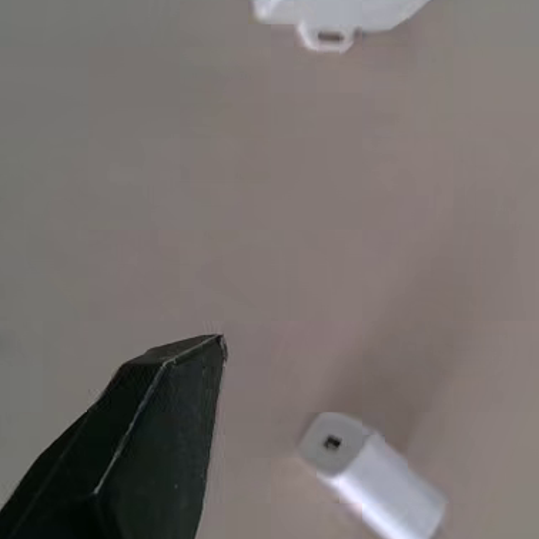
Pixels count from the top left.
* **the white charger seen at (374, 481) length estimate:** 6.7 centimeters
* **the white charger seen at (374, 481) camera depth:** 21.1 centimeters
